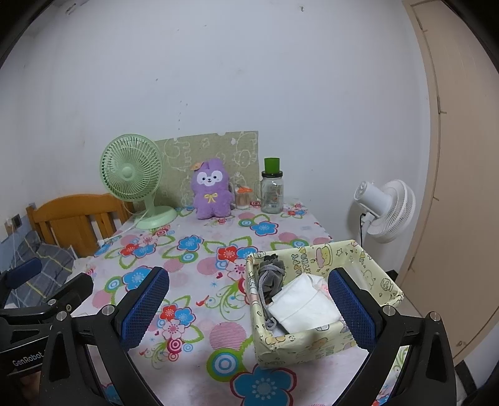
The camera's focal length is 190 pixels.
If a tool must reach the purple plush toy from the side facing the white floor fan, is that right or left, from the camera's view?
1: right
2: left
1
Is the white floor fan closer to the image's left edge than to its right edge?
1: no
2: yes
1
